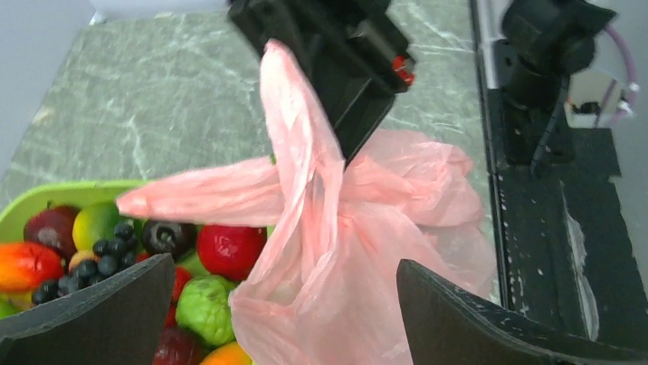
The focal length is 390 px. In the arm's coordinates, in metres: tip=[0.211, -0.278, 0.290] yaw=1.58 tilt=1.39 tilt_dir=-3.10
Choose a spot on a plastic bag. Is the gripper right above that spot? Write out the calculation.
Plastic bag: pixel (326, 273)
Spot straight below the gripper: (312, 308)
Offset right in the image ≈ 0.008 m
Offset up in the image ≈ 0.016 m
Image right, in the arm's axes = (cos(yaw), sin(yaw)) = (cos(1.58), sin(1.58)) = (-0.009, 1.000)
Image up, in the arm's axes = (-sin(yaw), cos(yaw)) = (-1.000, -0.009)
Move = offset right · image right + offset up · image up = 0.008 · (-0.009, 1.000) + 0.016 · (-1.000, -0.009) = (-0.016, 0.008) m
Target = tip + move = (0.211, -0.278) + (-0.016, 0.008) = (0.195, -0.270) m
Length of the move = √((-0.016)² + 0.008²) = 0.018 m
Lined up (within 0.02 m)? 0.018 < 0.02, so yes
